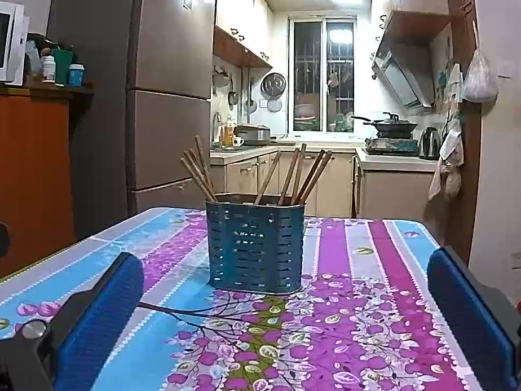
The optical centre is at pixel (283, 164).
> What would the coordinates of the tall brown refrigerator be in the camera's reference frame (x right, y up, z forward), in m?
-0.530, 0.505, 1.067
